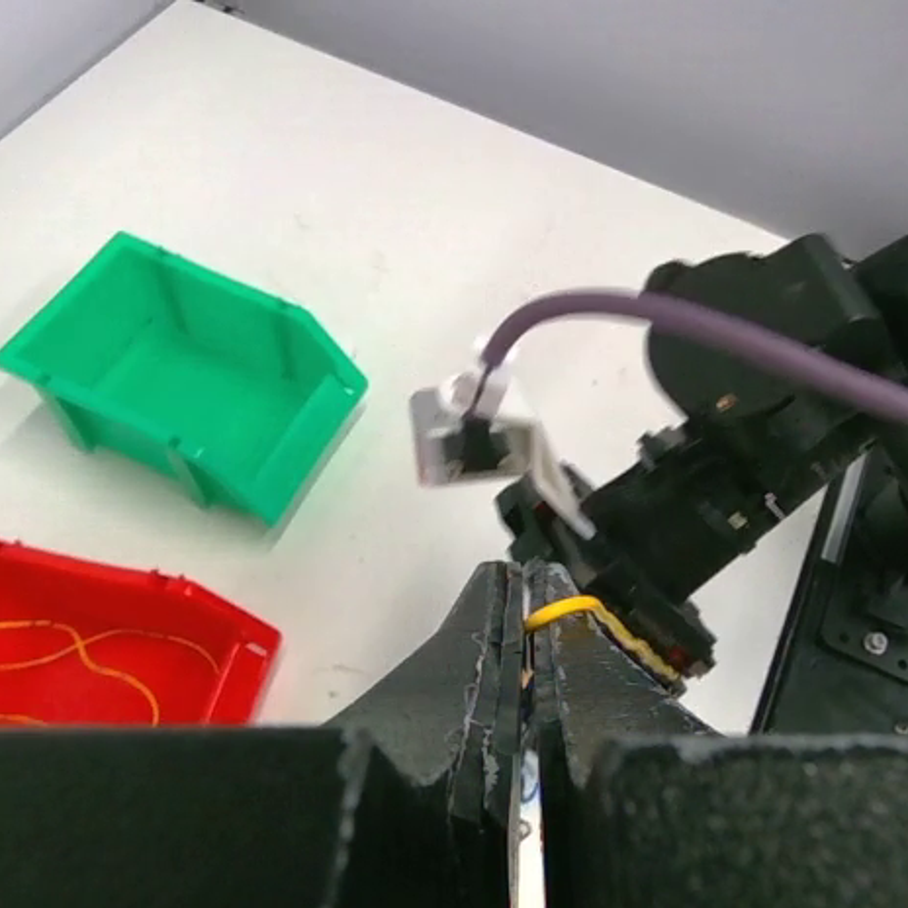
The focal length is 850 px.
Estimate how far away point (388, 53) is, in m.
0.781
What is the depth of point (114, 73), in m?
0.729
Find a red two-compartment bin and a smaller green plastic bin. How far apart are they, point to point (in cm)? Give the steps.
Red two-compartment bin: at (24, 636), depth ~ 48.3 cm
Smaller green plastic bin: at (190, 372), depth ~ 58.7 cm
Gap in the image plane ~ 17.4 cm
Depth gap = 58.7 - 48.3 = 10.4 cm
Total distance = sqrt(gap in the image plane**2 + depth gap**2) = sqrt(17.4**2 + 10.4**2) = 20.3 cm
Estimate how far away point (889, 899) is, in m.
0.029
